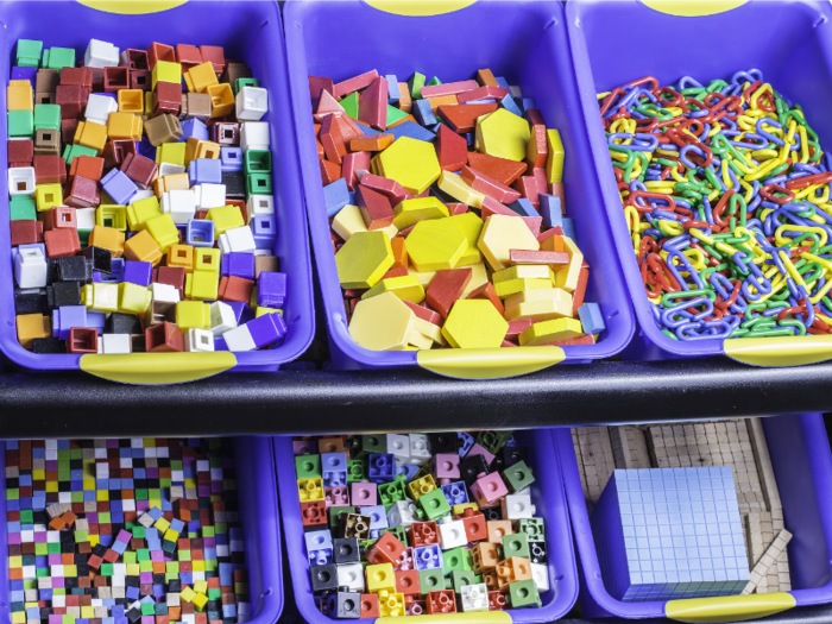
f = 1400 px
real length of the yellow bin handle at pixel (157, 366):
0.11 m
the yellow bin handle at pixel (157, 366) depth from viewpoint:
1.02 m
